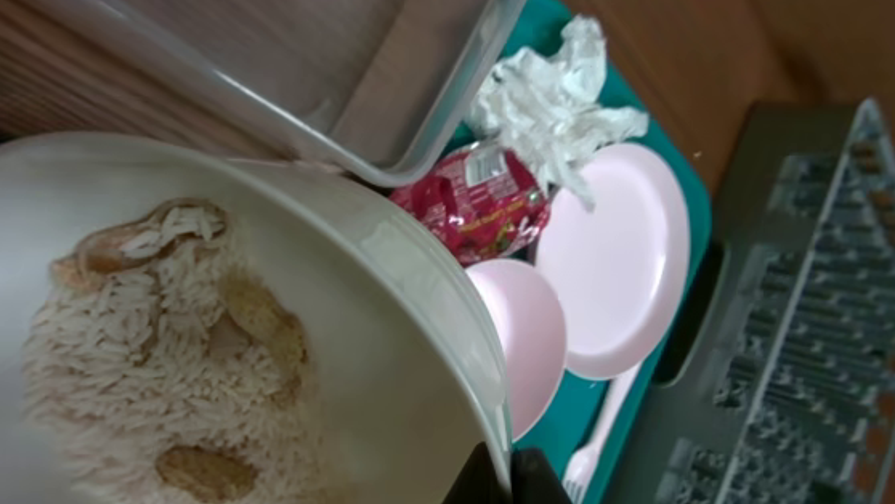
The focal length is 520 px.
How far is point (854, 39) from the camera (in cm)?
50.3
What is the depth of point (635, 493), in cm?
45.7
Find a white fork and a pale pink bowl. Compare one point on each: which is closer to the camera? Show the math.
White fork: pixel (583, 463), depth ≈ 44.0 cm
Pale pink bowl: pixel (518, 296), depth ≈ 33.6 cm
Depths: 33.6 < 44.0
Closer to the camera: pale pink bowl
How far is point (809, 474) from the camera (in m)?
0.755
